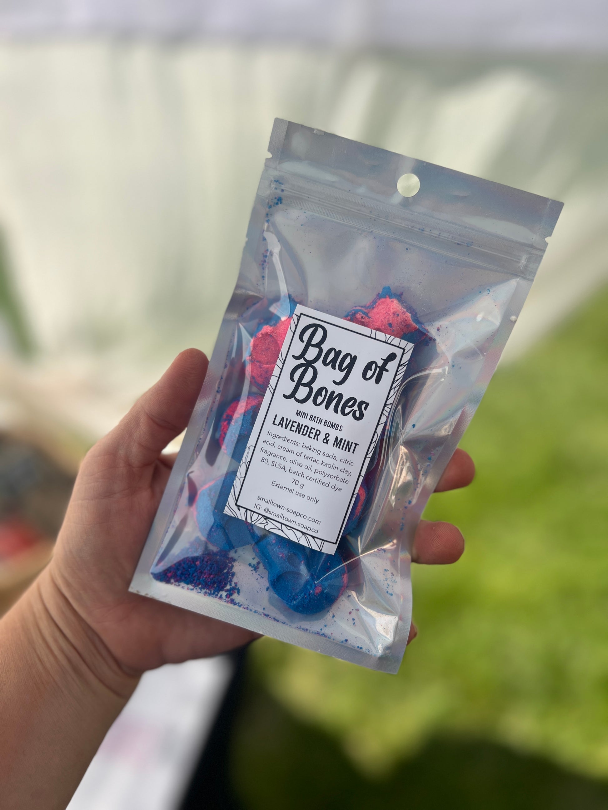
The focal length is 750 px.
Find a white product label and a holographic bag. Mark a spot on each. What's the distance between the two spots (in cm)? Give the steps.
White product label: pixel (319, 429), depth ≈ 25.7 cm
Holographic bag: pixel (341, 390), depth ≈ 25.6 cm
Offset across the image ≈ 1.5 cm
Depth offset = 25.7 - 25.6 = 0.1 cm
Straight-line distance = √(offset across the image² + depth offset²) = √(1.5² + 0.1²) = 1.5 cm
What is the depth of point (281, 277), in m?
0.27
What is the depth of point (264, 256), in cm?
26.6
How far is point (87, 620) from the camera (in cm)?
29.2
